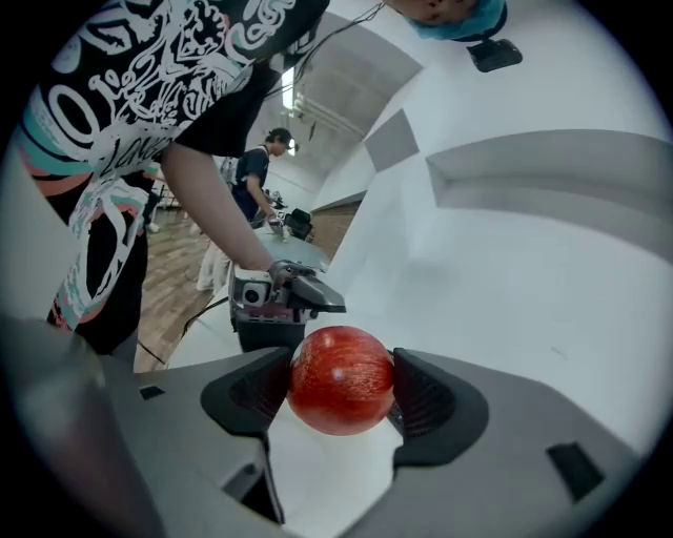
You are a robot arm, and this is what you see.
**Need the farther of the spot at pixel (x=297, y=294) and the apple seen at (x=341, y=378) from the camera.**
The spot at pixel (x=297, y=294), it's more distant.

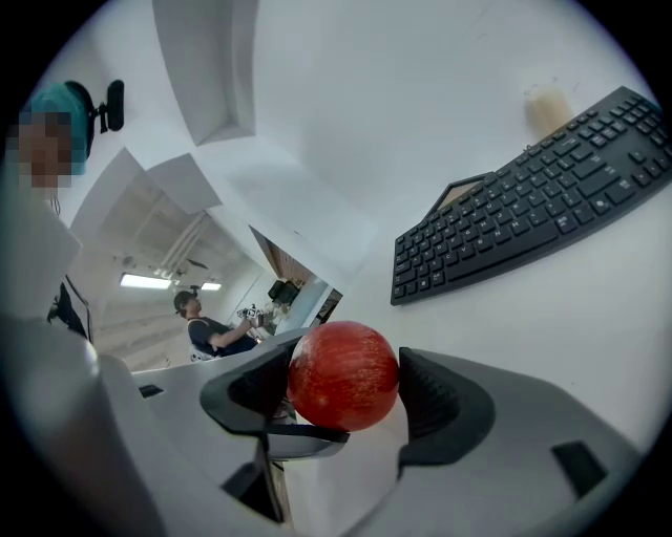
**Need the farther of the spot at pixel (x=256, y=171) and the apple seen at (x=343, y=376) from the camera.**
The spot at pixel (x=256, y=171), it's more distant.

